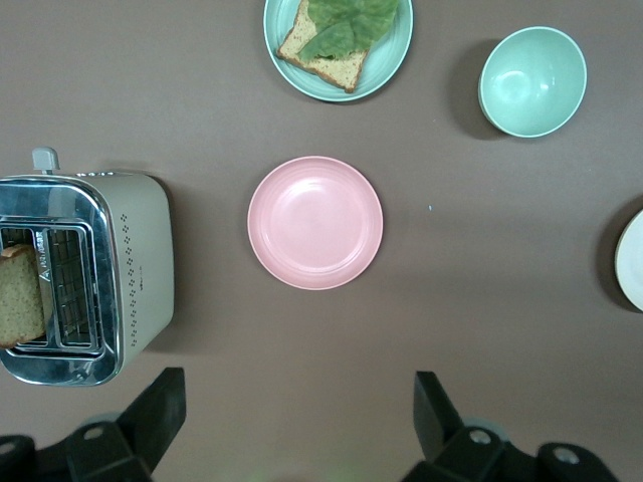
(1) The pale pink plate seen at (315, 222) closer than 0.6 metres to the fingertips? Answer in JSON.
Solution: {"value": true}
